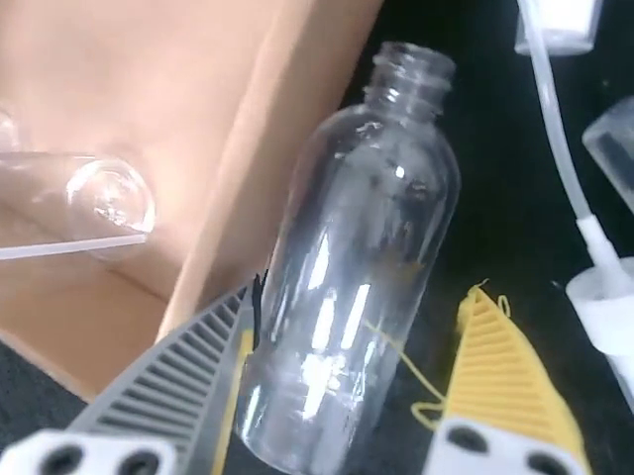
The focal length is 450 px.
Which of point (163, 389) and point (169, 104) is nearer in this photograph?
point (163, 389)

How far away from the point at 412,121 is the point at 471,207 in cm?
4.0

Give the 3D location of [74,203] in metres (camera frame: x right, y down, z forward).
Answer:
(-0.094, -0.011, 0.184)

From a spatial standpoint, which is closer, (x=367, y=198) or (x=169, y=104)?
(x=367, y=198)

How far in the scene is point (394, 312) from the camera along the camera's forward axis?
0.379 feet

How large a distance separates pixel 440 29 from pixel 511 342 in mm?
91

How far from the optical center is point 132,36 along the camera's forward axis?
17.1cm

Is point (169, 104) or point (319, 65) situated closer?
point (319, 65)

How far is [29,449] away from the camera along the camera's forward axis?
0.069 meters

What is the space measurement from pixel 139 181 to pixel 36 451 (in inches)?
4.86

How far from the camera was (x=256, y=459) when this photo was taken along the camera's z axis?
177 mm

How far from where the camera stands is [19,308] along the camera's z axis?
5.56 inches

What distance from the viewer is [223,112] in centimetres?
16.3

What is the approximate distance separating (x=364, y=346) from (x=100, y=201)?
0.127 meters

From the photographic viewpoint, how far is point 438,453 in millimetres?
72

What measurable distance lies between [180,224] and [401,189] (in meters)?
0.096

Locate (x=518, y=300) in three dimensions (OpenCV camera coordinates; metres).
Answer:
(0.064, 0.021, 0.136)

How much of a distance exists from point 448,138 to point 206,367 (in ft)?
0.315

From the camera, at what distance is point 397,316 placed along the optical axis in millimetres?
116

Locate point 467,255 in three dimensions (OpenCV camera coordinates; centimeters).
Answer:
(5.0, 0.8, 13.9)

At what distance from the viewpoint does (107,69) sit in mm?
176
